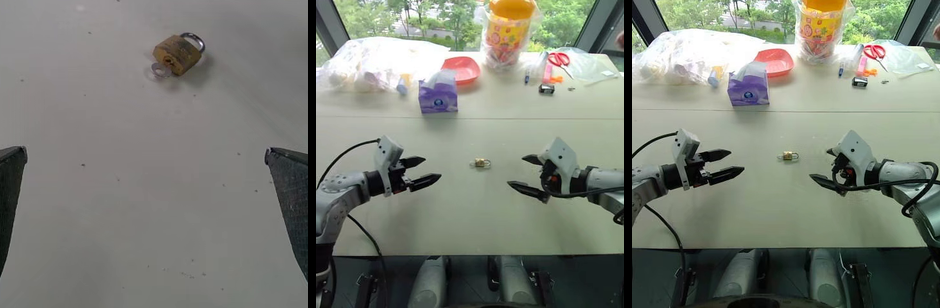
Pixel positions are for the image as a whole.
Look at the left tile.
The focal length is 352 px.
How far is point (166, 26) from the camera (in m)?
0.25
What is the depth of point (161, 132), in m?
0.18
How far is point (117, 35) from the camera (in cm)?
22.7
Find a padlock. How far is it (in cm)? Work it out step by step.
Position in the image: (179, 53)
Edges: (169, 37), (190, 68)
Size in the image = √((190 - 169)² + (68 - 37)²) = 37 px
True size ≈ 2.5 cm
Depth = focal length × true size / size in the image = 352 × 2.5 / 37 = 23.8 cm
